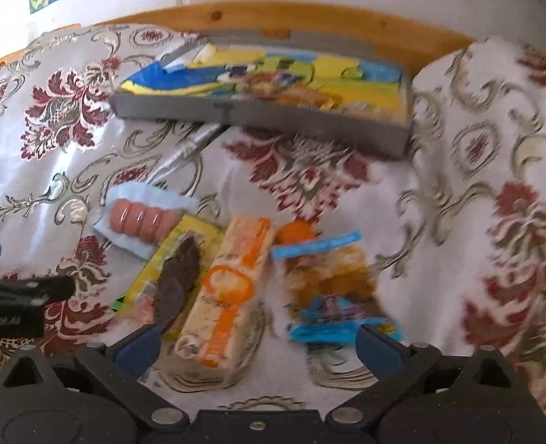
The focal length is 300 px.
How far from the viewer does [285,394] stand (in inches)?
5.88

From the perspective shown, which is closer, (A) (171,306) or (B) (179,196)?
(A) (171,306)

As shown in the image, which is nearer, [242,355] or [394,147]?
[242,355]

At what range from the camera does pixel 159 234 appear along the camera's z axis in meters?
0.251

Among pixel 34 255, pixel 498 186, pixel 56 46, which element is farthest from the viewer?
pixel 56 46

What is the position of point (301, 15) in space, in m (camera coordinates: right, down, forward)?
(0.051, -0.347, 0.429)

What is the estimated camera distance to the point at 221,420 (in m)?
0.052

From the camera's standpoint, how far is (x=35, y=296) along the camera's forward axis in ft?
0.413

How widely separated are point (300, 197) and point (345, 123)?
8.3cm

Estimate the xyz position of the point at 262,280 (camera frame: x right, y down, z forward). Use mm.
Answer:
(-7, 40, 208)

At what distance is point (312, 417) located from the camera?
0.175ft

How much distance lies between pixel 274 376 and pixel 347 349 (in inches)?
1.89

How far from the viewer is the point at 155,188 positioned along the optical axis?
26.4cm

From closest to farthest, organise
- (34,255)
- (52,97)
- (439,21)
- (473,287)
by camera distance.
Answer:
1. (473,287)
2. (34,255)
3. (52,97)
4. (439,21)

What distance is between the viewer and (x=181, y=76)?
423 mm

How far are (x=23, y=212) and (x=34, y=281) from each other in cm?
19.0

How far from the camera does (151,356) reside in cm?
10.0

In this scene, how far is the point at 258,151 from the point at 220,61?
11.05 inches

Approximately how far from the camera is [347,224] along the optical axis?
0.245 meters

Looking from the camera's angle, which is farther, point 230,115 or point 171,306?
point 230,115

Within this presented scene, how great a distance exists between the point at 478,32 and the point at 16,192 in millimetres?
768

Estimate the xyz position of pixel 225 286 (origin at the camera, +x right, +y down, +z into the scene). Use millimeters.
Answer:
(-29, 40, 188)

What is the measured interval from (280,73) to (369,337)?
1.381 feet
